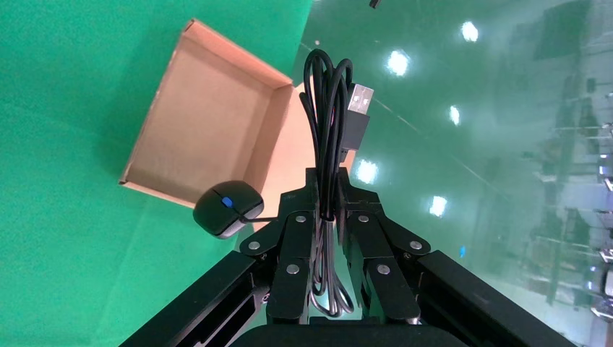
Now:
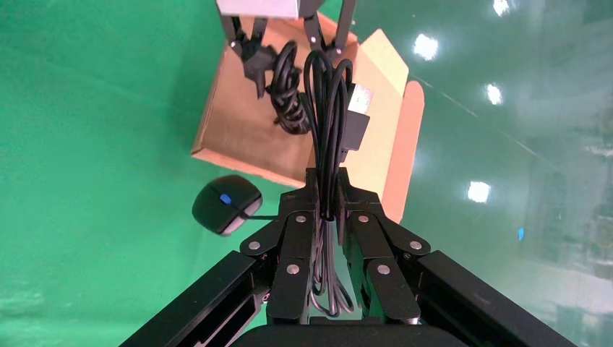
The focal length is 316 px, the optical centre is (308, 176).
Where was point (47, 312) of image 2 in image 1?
out of view
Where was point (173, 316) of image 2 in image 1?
on the gripper
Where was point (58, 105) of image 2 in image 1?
out of view
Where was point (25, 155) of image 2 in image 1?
out of view
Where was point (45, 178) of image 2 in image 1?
out of view
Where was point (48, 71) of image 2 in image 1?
out of view
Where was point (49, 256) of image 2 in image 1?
out of view
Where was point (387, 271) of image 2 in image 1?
on the gripper
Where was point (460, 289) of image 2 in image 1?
on the gripper
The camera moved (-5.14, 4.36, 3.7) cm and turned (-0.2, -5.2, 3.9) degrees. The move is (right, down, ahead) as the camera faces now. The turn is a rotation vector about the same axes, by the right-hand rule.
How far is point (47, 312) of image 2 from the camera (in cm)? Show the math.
Match in image 1: out of view, so can't triangulate
Estimated depth ~ 32.8 cm
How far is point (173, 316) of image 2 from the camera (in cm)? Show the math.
Match in image 1: it moves with the camera, so can't triangulate
Estimated depth ~ 7.4 cm
